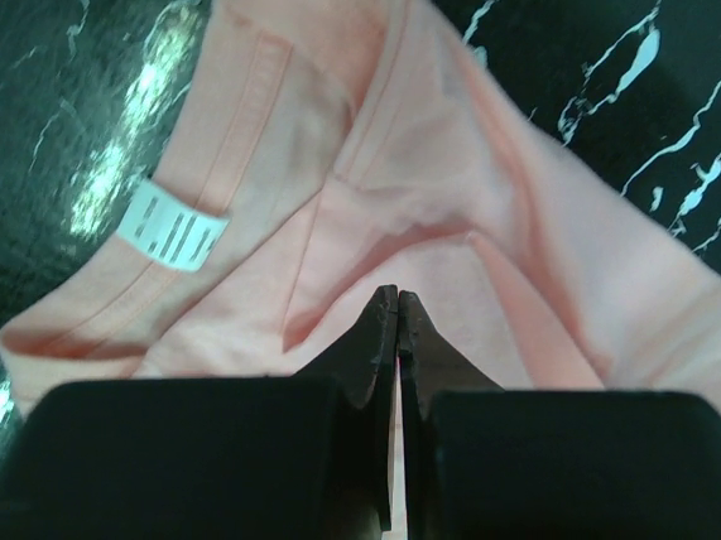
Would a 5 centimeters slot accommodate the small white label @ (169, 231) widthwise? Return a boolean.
true
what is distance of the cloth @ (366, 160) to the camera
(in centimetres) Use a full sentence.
The cloth @ (366, 160) sits 17.4 centimeters from the camera.
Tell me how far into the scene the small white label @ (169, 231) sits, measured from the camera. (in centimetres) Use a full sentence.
In camera coordinates, the small white label @ (169, 231) has a depth of 17.7 centimeters.
